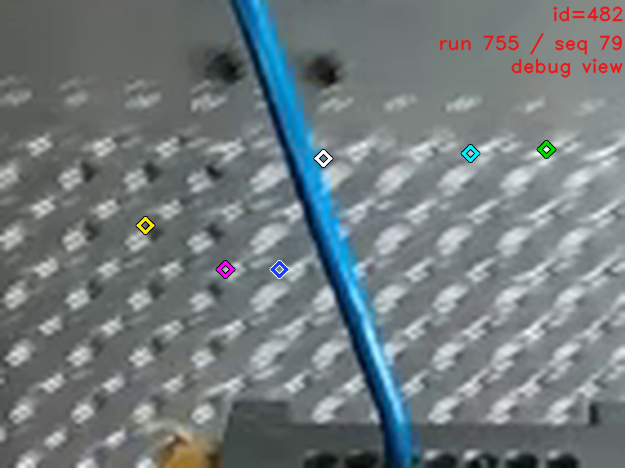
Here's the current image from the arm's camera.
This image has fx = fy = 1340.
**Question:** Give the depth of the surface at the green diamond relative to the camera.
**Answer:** 42.7 centimetres

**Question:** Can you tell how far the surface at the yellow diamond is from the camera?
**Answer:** 44.2 centimetres

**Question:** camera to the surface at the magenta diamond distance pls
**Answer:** 44.3 centimetres

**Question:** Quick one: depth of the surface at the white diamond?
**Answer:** 43.1 centimetres

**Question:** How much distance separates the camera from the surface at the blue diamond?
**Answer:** 44.2 centimetres

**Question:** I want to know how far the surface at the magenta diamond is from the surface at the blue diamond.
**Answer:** 1.7 centimetres

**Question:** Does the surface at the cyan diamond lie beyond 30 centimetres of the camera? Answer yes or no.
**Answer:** yes

